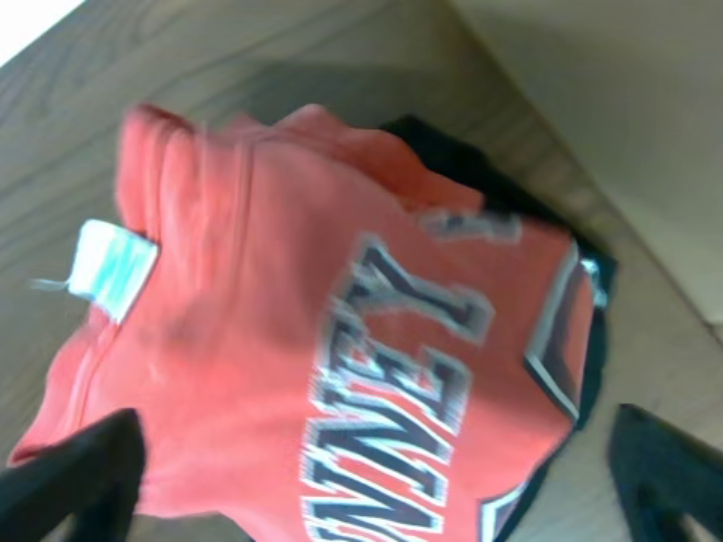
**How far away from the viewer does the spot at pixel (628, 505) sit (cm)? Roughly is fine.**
9

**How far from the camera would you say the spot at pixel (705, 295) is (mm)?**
235

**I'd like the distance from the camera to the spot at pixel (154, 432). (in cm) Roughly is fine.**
18

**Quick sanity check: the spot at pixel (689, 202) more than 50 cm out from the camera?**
no

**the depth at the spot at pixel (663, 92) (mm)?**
253

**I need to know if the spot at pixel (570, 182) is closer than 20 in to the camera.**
yes

